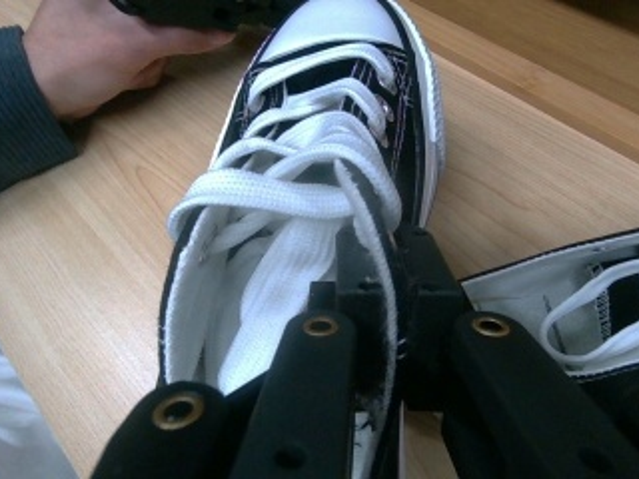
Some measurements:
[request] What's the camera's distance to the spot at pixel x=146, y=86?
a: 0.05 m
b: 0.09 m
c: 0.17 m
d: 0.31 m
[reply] d: 0.31 m
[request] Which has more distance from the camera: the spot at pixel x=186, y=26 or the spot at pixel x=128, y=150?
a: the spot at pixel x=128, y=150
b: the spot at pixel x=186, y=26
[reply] a: the spot at pixel x=128, y=150
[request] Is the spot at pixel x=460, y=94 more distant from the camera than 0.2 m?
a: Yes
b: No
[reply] a: Yes
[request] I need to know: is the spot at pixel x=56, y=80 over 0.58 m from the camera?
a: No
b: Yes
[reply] a: No
